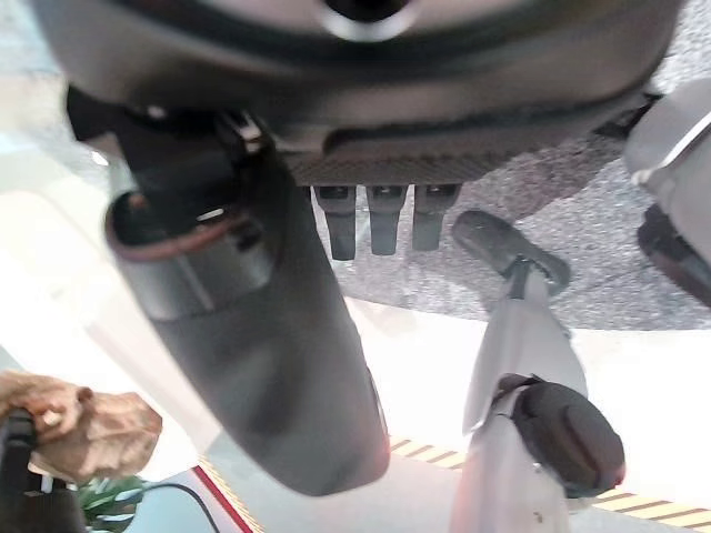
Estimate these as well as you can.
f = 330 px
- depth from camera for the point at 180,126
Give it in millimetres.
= 57
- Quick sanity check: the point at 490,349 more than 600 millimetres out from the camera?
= Nope
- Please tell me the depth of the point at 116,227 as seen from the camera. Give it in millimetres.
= 63
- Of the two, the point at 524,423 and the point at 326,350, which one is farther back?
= point at 524,423
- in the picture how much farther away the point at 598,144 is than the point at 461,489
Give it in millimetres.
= 198
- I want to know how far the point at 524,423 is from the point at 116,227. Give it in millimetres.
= 301
